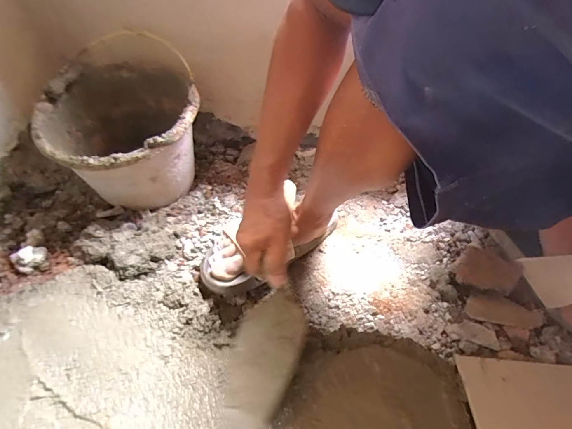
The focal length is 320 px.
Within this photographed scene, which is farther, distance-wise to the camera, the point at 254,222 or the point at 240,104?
the point at 240,104

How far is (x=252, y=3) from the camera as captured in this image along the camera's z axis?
633 mm

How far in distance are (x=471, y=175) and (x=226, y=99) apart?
567 mm

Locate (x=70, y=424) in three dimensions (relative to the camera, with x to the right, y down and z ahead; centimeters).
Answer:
(-22.2, 21.6, 32.8)

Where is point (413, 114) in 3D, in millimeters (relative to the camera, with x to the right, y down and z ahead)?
(100, -78, 250)

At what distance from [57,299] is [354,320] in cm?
41.9

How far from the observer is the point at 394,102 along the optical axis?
247 mm

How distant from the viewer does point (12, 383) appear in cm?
35.1

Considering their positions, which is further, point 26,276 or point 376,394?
point 26,276

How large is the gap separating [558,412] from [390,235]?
319mm

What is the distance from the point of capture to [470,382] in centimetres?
37.1

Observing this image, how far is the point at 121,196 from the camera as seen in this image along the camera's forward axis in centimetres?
57.2

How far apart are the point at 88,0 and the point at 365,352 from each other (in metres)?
1.124

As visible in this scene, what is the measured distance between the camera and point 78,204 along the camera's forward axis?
641 mm

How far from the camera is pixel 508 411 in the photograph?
0.350m

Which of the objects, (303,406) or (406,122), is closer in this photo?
(406,122)

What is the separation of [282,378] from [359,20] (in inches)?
13.33

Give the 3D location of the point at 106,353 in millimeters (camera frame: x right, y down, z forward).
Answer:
(-217, 168, 385)

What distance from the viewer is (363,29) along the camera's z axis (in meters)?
0.239

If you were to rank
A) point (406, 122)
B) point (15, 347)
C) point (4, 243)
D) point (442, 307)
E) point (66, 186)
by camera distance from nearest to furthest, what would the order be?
point (406, 122) → point (15, 347) → point (442, 307) → point (4, 243) → point (66, 186)

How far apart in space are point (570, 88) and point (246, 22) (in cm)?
60.7

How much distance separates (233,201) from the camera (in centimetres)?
64.0

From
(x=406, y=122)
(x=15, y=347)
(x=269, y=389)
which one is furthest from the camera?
(x=15, y=347)
